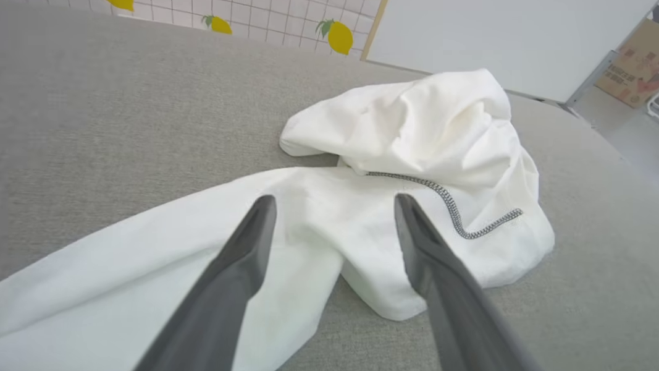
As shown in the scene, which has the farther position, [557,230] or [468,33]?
[468,33]

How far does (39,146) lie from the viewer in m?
0.183

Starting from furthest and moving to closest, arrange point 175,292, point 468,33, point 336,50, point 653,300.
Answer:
point 468,33, point 336,50, point 653,300, point 175,292

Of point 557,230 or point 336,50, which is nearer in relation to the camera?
point 557,230

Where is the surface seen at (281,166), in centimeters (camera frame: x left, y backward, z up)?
(3.7, -23.1, 1.5)

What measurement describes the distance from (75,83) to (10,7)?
17.1 centimetres

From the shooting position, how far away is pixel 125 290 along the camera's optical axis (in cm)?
14.5

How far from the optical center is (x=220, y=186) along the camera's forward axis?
0.621 ft

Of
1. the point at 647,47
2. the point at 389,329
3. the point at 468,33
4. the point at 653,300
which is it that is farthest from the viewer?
the point at 647,47

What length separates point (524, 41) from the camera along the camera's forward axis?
117.4 cm

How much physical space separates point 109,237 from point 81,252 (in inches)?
0.50

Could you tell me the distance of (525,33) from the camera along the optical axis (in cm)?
115.0

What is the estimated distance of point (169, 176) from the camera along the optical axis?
0.645 feet

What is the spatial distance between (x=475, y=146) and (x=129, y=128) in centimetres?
23.9

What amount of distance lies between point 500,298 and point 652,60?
305.0 cm

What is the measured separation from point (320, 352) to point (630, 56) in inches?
125.14

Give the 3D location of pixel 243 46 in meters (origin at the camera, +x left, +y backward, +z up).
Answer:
(0.100, -0.348, 0.162)

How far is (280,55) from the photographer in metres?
0.357

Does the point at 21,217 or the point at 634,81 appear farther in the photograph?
the point at 634,81

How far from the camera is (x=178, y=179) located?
0.198 m

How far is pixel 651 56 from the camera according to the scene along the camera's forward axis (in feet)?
6.804

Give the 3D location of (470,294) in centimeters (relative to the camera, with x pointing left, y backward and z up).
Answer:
(-3.2, -6.8, -2.4)

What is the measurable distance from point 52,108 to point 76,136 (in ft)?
0.120
